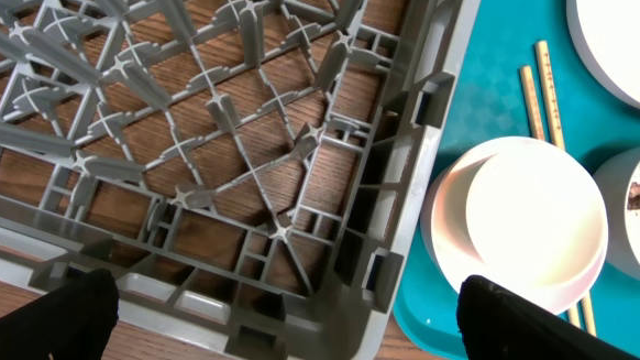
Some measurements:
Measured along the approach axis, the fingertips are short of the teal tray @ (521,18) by 24.4 cm.
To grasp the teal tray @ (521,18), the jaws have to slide right.
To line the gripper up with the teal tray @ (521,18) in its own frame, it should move 19.2 cm to the right and 5.1 cm up.
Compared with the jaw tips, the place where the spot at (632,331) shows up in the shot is lower.
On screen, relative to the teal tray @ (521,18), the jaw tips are lower.
